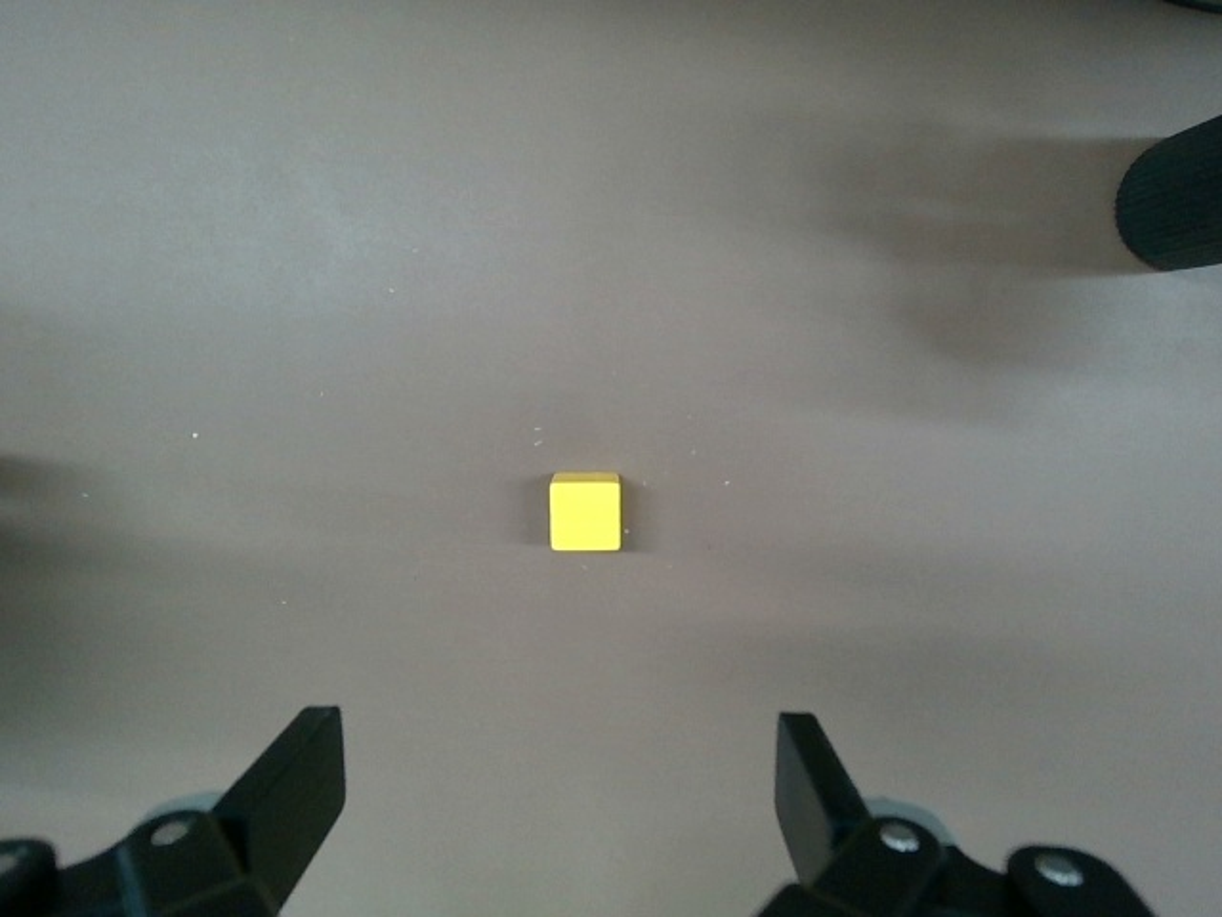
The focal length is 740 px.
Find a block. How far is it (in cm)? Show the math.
Pixel: (583, 497)
Endpoints: (586, 472), (586, 551)
Span in the image = 551 - 472 = 79 px
Actual span ~ 5.6 cm
Distance = focal length * actual span / span in the image = 740 * 5.6 / 79 = 52.5 cm
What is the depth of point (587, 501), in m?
0.524
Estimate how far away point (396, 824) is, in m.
0.618
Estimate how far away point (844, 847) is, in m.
0.104
